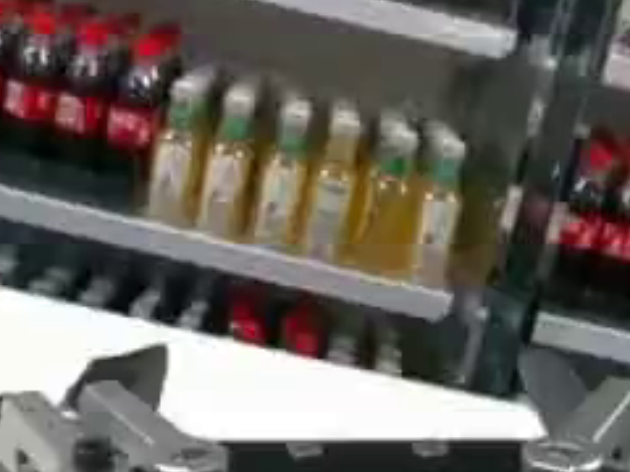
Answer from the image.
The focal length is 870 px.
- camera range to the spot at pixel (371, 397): 0.624 m
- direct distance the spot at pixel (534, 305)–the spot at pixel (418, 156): 0.257 m
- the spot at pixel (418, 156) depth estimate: 1.209 m
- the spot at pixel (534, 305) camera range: 1.112 m
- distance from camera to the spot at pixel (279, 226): 1.175 m
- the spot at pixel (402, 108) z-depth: 1.424 m
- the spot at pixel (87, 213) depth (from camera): 1.136 m
